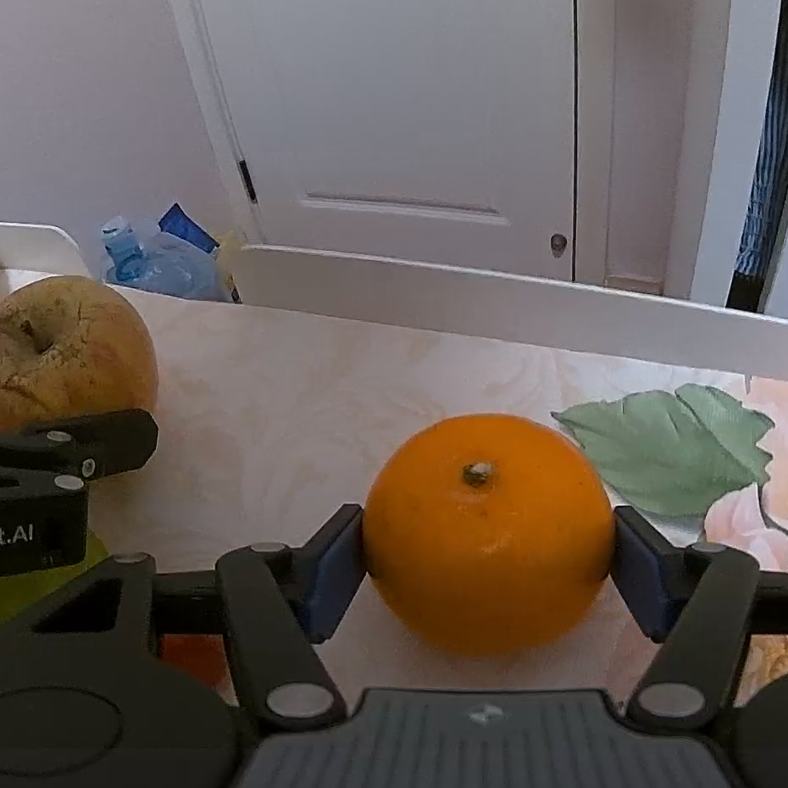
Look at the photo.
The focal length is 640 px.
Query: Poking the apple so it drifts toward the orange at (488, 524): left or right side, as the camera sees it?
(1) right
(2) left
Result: (2)
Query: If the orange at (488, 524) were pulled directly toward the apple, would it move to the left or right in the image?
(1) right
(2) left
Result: (2)
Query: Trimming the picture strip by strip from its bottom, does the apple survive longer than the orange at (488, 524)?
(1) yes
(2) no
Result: (1)
